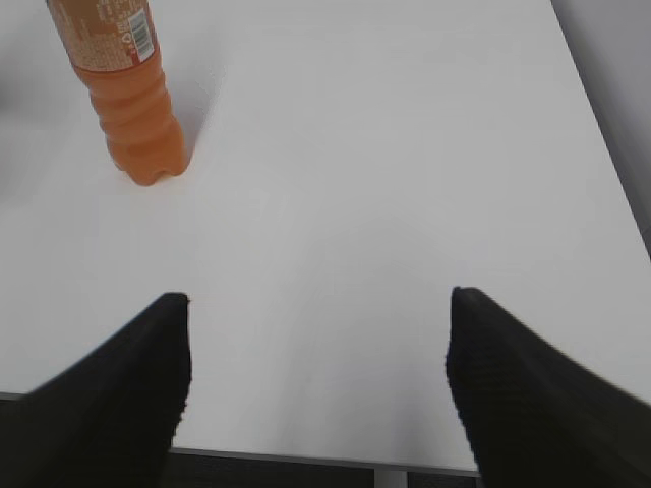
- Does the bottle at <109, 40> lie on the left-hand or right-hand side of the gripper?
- left
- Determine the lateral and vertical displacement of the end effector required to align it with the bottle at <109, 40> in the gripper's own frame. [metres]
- left 0.128 metres and up 0.049 metres
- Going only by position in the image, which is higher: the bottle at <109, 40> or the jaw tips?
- the bottle at <109, 40>
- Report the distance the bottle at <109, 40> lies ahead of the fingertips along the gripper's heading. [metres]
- 0.236 metres
